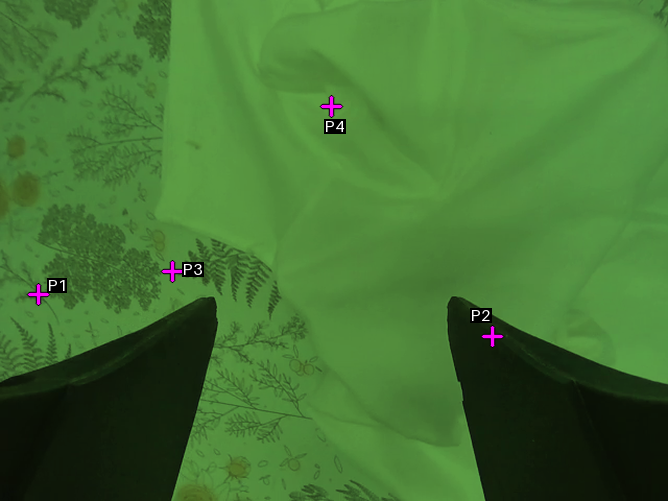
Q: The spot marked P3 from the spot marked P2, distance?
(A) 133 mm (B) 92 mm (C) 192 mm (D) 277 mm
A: (D) 277 mm
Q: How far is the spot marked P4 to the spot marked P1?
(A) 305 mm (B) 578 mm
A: (A) 305 mm
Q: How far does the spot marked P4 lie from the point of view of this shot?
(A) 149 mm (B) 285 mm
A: (B) 285 mm
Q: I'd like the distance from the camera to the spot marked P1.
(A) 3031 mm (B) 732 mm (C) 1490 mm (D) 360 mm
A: (D) 360 mm
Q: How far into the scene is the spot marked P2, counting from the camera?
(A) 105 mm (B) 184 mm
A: (A) 105 mm
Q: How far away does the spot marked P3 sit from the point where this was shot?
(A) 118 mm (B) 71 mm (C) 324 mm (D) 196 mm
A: (C) 324 mm
